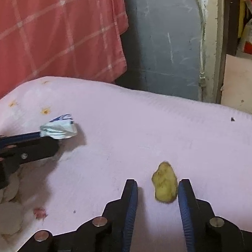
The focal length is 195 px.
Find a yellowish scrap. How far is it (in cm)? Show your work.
Location: (164, 182)
Endpoints: (152, 184), (176, 180)
Span in pixels = √((176 - 152)² + (184 - 180)²) = 24 px
Real span ≈ 1.6 cm
Distance = focal length × real span / span in pixels = 195 × 1.6 / 24 = 13.0 cm
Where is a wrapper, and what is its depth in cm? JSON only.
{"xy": [60, 128], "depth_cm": 14.8}
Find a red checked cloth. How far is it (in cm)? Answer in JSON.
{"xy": [14, 19], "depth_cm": 22.0}
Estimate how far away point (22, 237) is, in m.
0.107
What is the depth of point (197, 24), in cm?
46.7
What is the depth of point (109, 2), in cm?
39.6
